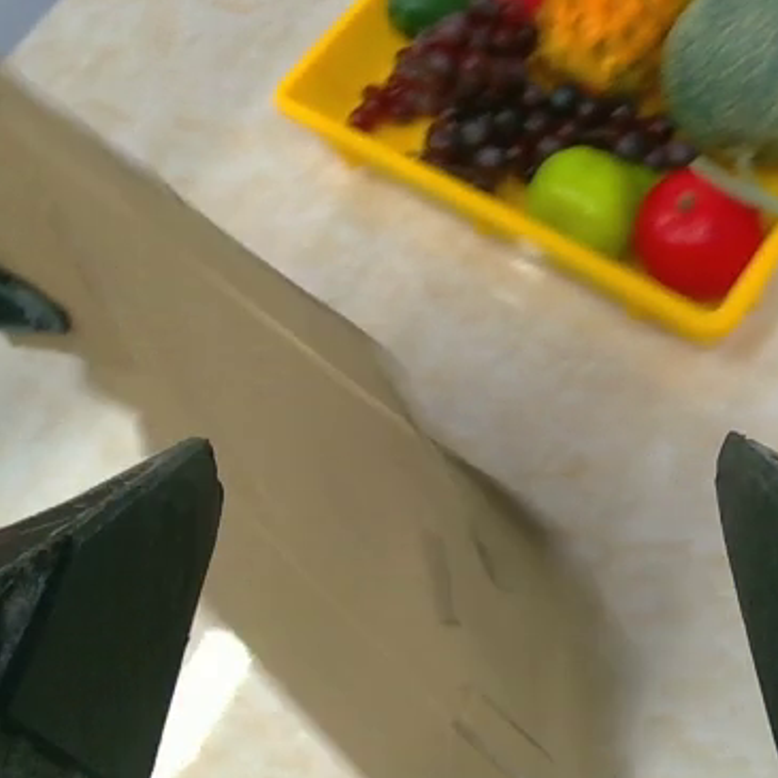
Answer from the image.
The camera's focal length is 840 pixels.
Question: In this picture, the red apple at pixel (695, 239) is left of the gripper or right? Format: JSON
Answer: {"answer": "right"}

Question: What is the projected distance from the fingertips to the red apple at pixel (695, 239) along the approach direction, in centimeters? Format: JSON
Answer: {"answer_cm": 27.0}

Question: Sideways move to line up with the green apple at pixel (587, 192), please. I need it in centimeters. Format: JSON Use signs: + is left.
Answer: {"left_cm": -6.3}

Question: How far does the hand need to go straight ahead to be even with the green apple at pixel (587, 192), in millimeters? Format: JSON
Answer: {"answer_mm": 314}

